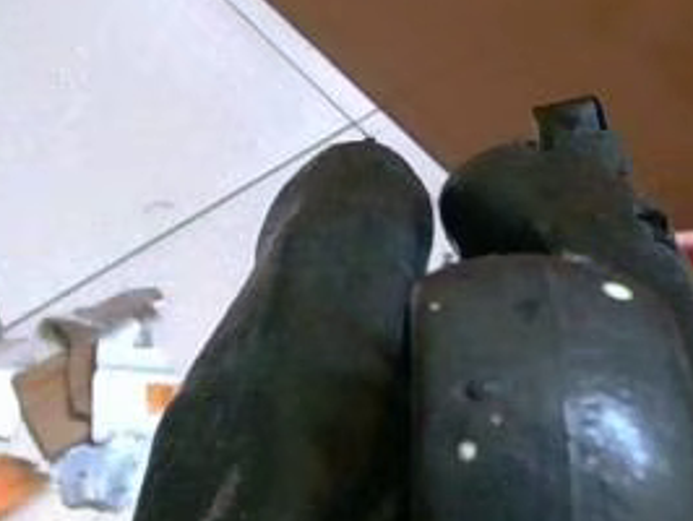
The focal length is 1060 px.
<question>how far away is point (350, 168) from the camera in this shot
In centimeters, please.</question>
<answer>It's 8.6 cm away.</answer>
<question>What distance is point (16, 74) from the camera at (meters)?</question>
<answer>Its depth is about 1.001 m.</answer>
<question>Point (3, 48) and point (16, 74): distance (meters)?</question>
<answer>0.036 m</answer>
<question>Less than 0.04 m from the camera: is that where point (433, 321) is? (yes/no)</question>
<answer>no</answer>
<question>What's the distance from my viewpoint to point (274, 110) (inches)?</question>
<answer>41.2 in or so.</answer>
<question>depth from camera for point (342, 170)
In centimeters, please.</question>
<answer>About 8.6 cm from the camera.</answer>
